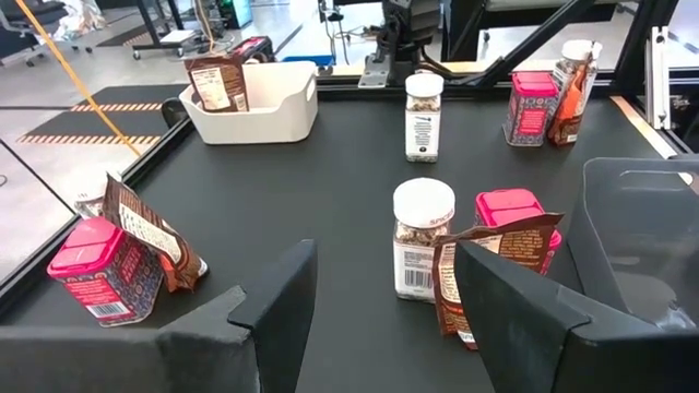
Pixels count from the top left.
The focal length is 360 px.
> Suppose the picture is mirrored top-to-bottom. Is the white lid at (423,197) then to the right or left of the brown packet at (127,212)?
right
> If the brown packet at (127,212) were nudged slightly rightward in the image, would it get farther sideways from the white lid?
no
